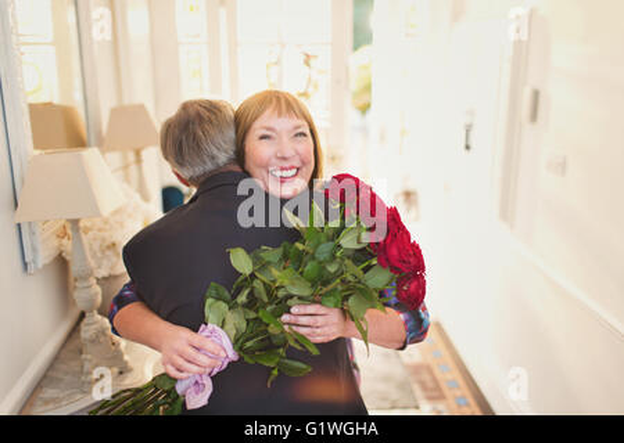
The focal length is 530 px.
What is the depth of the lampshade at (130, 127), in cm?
247.1
